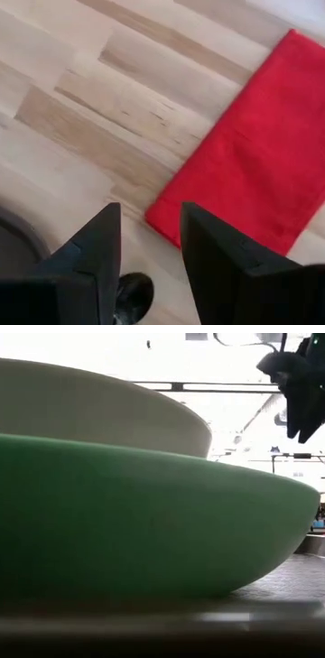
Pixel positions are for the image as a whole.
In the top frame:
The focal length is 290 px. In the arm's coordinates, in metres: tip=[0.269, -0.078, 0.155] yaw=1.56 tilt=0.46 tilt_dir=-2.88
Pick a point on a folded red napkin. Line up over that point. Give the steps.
Folded red napkin: pixel (278, 144)
Where the gripper would land: (154, 196)
Error right in the picture ≈ 0.110 m
Error up in the picture ≈ 0.047 m
Picture right, in the arm's axes = (cos(yaw), sin(yaw)) = (cos(1.56), sin(1.56)) = (0.011, 1.000)
Picture up, in the arm's axes = (-sin(yaw), cos(yaw)) = (-1.000, 0.011)
Move = error right × picture right + error up × picture up = 0.110 × (0.011, 1.000) + 0.047 × (-1.000, 0.011) = (-0.046, 0.111) m
Goal = tip + move = (0.269, -0.078) + (-0.046, 0.111) = (0.223, 0.033) m
Distance to move = √((-0.046)² + 0.111²) = 0.120 m
Already lined up (within 0.02 m)? 0.120 ≥ 0.02, so no
